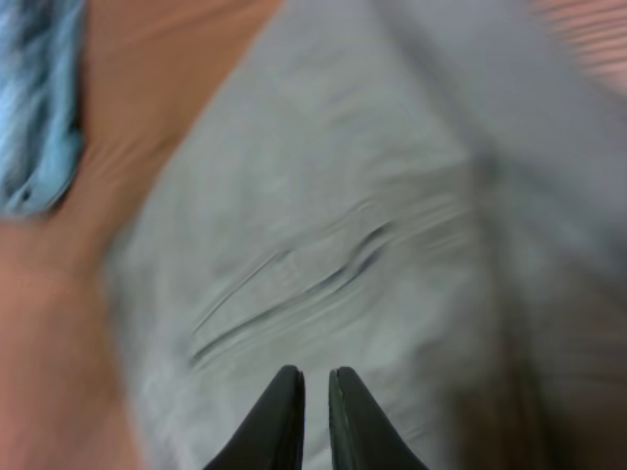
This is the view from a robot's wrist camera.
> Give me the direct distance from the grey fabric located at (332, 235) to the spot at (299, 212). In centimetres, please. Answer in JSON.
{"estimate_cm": 2.6}
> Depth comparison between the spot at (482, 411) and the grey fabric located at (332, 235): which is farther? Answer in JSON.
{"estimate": "grey fabric located at (332, 235)"}
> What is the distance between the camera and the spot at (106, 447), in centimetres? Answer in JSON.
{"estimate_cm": 32.1}
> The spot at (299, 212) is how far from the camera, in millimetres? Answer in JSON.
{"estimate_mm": 235}
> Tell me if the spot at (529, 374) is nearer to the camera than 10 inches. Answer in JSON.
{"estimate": true}
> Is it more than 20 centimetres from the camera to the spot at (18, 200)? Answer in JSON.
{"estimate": true}
